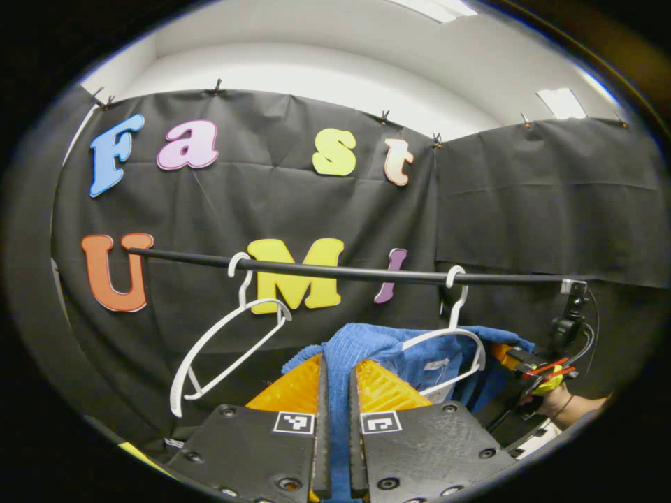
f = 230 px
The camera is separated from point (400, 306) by 0.862 metres.
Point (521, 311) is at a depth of 0.567 metres.
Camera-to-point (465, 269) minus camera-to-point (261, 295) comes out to 0.154 metres.
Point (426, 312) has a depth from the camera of 0.932 metres.
